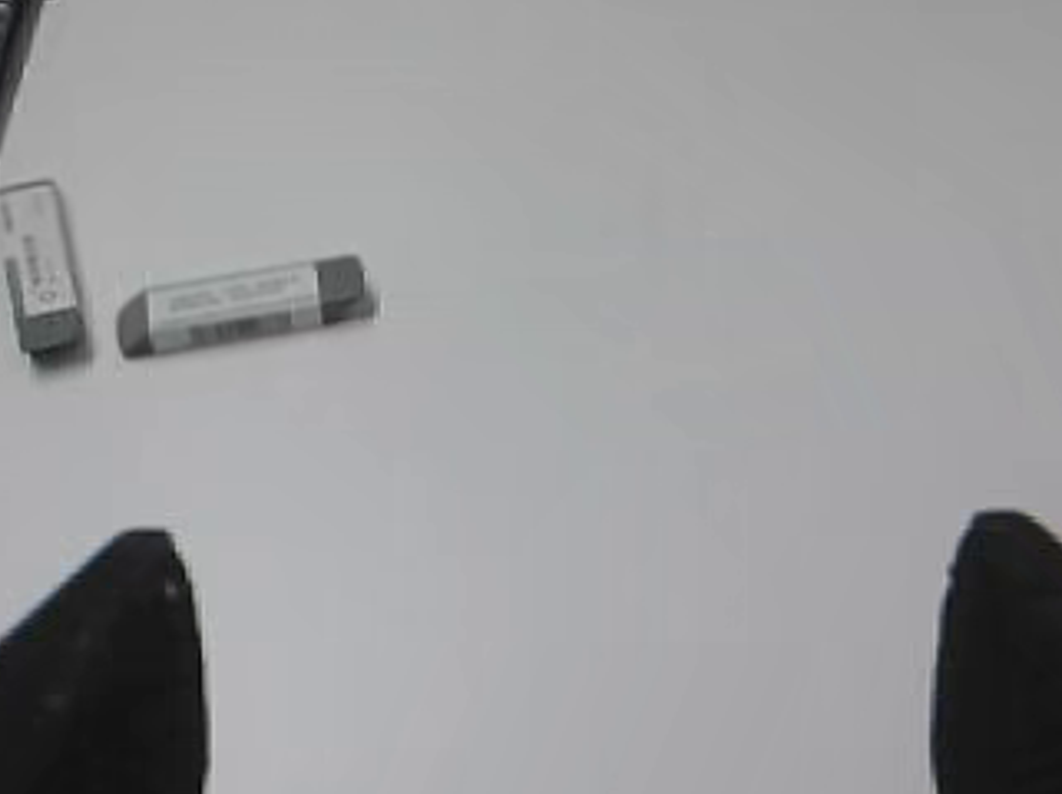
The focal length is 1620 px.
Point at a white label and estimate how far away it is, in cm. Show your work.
Pixel: (269, 302)
Edge pixels: (150, 323), (320, 294)
Size in the image = sqrt((320 - 150)**2 + (323 - 294)**2) = 172 px
Actual size ~ 4.2 cm
Depth = focal length * actual size / size in the image = 1620 * 4.2 / 172 = 39.6 cm
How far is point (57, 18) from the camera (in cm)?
48.5
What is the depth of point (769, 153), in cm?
45.8
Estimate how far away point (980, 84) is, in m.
0.48
